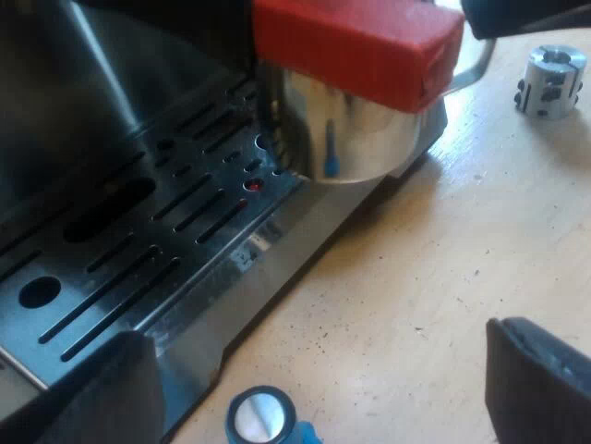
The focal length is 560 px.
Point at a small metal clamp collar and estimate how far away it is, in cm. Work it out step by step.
Location: (551, 80)
Edges: (540, 118), (561, 45)
Size in the image = √((561 − 540)² + (118 − 45)²) = 76 px
Actual size ≈ 5.4 cm
Distance = focal length × actual size / size in the image = 560 × 5.4 / 76 = 39.8 cm
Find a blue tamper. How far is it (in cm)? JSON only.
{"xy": [263, 418], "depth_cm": 19.4}
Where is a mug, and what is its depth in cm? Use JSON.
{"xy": [355, 125], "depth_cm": 16.0}
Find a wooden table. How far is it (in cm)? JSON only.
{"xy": [443, 268], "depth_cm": 32.3}
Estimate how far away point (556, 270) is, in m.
0.316
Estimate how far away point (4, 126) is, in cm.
27.7
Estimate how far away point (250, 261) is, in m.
0.270
